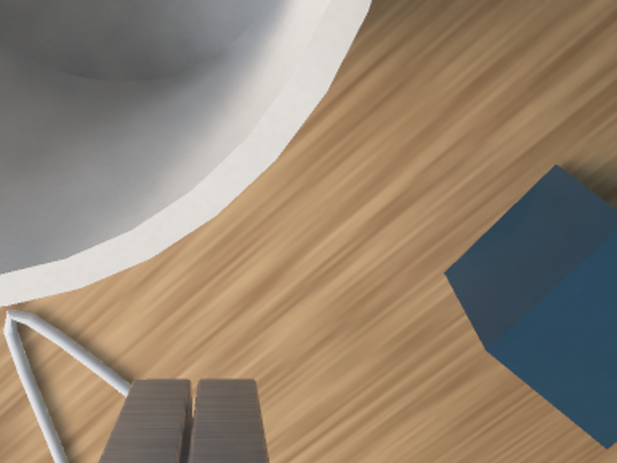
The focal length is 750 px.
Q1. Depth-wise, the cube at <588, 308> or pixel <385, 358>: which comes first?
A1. The cube at <588, 308>

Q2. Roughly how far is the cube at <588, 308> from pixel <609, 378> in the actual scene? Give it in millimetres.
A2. ~16 millimetres

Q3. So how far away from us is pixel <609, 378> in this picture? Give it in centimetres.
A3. ~14.8 centimetres

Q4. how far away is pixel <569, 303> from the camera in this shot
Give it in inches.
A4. ~5.6 inches

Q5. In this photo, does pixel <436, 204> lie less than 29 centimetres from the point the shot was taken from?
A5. Yes

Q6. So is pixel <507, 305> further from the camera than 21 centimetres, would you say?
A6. No

